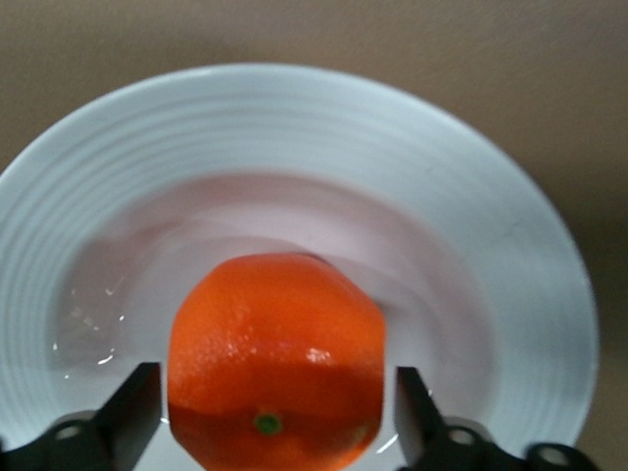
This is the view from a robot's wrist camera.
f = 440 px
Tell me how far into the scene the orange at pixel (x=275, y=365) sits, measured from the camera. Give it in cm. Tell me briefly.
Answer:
12.3 centimetres.
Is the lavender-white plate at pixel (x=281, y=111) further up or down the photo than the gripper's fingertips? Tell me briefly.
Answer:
In the photo, the lavender-white plate at pixel (x=281, y=111) appears further up.
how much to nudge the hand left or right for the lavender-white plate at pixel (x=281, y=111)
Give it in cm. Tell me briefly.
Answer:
Probably 0.3 centimetres to the right.
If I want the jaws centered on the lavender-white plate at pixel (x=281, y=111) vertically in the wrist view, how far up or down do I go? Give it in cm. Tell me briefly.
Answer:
About 10.0 centimetres up.
